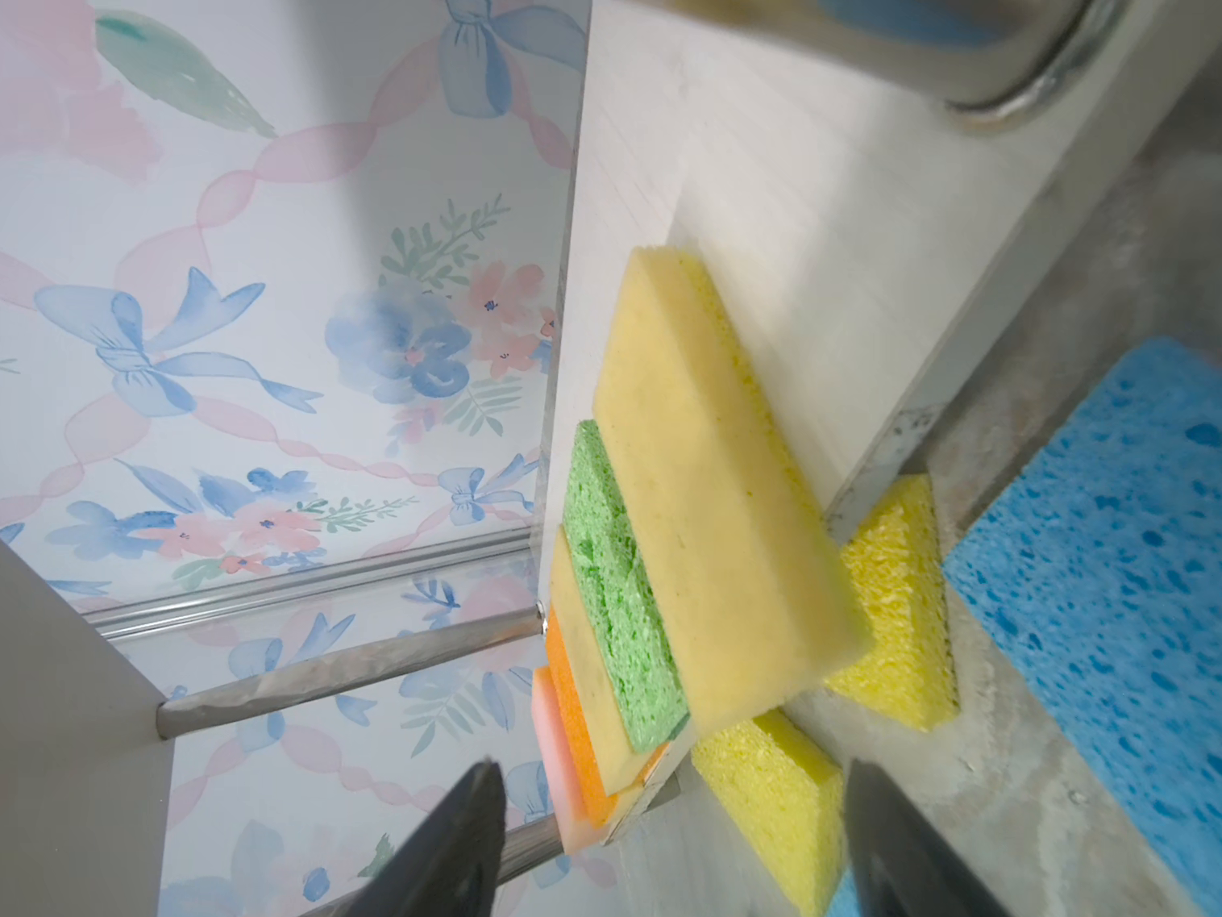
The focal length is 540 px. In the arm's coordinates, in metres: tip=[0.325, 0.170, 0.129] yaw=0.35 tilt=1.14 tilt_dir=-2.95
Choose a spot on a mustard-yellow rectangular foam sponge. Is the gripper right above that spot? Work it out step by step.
Mustard-yellow rectangular foam sponge: pixel (759, 610)
Spot straight below the gripper: (1061, 643)
Error right in the image ≈ -0.028 m
Error up in the image ≈ 0.010 m
Image right, in the arm's axes = (cos(yaw), sin(yaw)) = (cos(0.35), sin(0.35)) = (0.939, 0.343)
Image up, in the arm's axes = (-sin(yaw), cos(yaw)) = (-0.343, 0.939)
Move = error right × image right + error up × image up = -0.028 × (0.939, 0.343) + 0.010 × (-0.343, 0.939) = (-0.030, 0.000) m
New position = tip + move = (0.325, 0.170) + (-0.030, 0.000) = (0.295, 0.170) m
Distance to move = √((-0.030)² + 0.000²) = 0.030 m
Lined up (within 0.02 m)? 0.030 ≥ 0.02, so no
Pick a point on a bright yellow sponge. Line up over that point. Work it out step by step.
Bright yellow sponge: pixel (899, 680)
Spot straight below the gripper: (1061, 643)
Error right in the image ≈ -0.041 m
Error up in the image ≈ -0.037 m
Image right, in the arm's axes = (cos(yaw), sin(yaw)) = (cos(0.35), sin(0.35)) = (0.939, 0.343)
Image up, in the arm's axes = (-sin(yaw), cos(yaw)) = (-0.343, 0.939)
Move = error right × image right + error up × image up = -0.041 × (0.939, 0.343) + (-0.037) × (-0.343, 0.939) = (-0.026, -0.049) m
New position = tip + move = (0.325, 0.170) + (-0.026, -0.049) = (0.299, 0.121) m
Distance to move = √((-0.026)² + (-0.049)²) = 0.055 m
Lined up before moving (within 0.02 m)? 0.055 ≥ 0.02, so no
